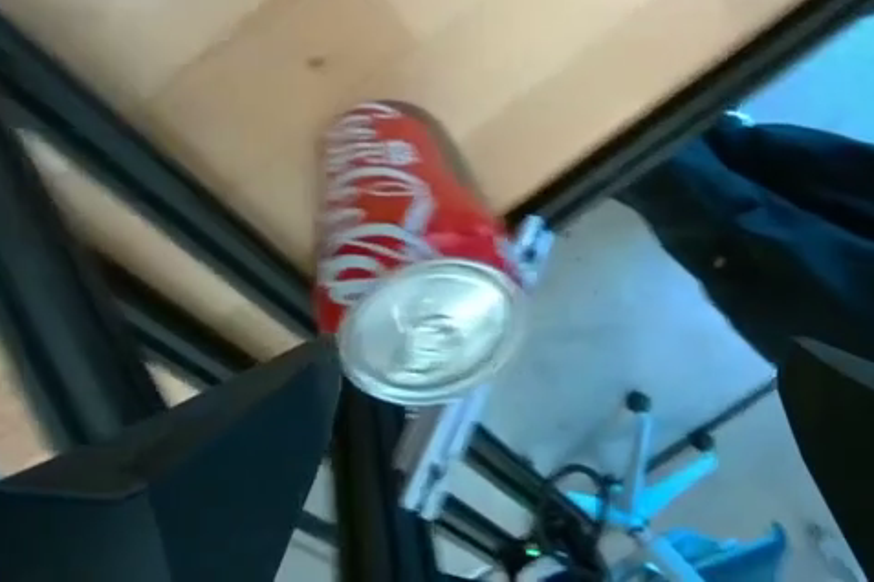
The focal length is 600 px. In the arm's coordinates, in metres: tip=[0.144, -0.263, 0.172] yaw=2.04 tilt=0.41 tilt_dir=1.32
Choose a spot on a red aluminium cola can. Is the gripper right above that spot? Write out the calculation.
Red aluminium cola can: pixel (402, 271)
Going straight down, the gripper lands at: (385, 64)
Error right in the picture ≈ -0.018 m (measured parallel to the ground, though from here the point appears right of the landing spot)
Error up in the picture ≈ -0.017 m
Picture right, in the arm's axes = (cos(yaw), sin(yaw)) = (cos(2.04), sin(2.04)) = (-0.452, 0.892)
Picture up, in the arm's axes = (-sin(yaw), cos(yaw)) = (-0.892, -0.452)
Move = error right * picture right + error up * picture up = -0.018 * (-0.452, 0.892) + (-0.017) * (-0.892, -0.452) = (0.023, -0.008) m
New position = tip + move = (0.144, -0.263) + (0.023, -0.008) = (0.167, -0.271) m
Distance to move = sqrt(0.023^2 + (-0.008)^2) = 0.024 m
Lined up (within 0.02 m)? 0.024 >= 0.02, so no
